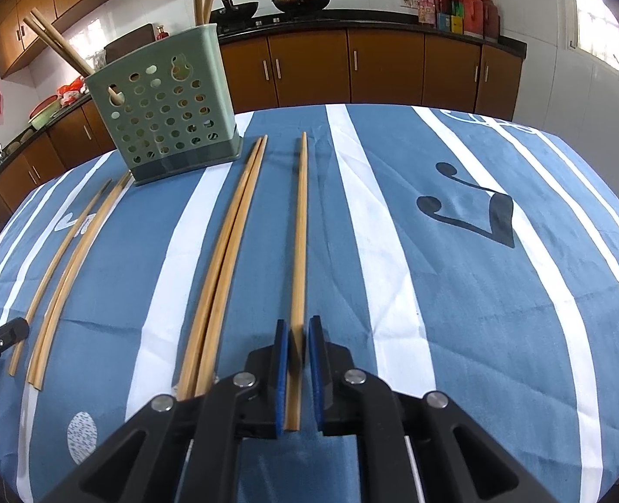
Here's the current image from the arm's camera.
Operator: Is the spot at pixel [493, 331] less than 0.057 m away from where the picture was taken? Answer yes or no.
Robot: no
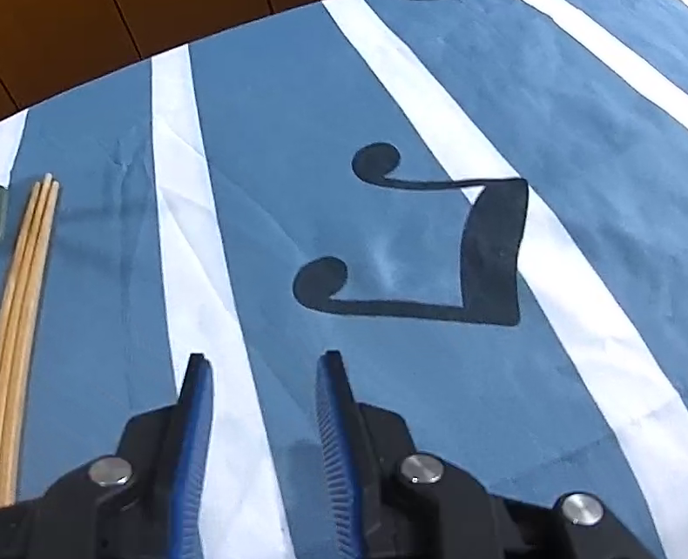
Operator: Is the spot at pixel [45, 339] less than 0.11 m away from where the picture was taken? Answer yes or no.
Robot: no
